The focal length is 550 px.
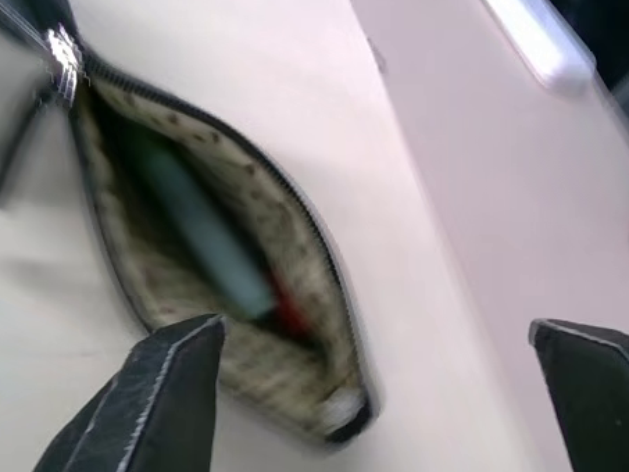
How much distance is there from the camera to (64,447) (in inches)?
2.44

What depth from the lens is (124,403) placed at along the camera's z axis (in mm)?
67

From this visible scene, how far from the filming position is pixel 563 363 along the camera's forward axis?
0.091 m

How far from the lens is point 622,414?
71 mm

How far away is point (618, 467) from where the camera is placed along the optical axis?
0.071 meters

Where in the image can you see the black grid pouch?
[235,301]

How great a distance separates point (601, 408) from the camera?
7.6 cm

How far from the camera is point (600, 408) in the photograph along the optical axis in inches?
3.01

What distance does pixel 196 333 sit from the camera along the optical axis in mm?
87
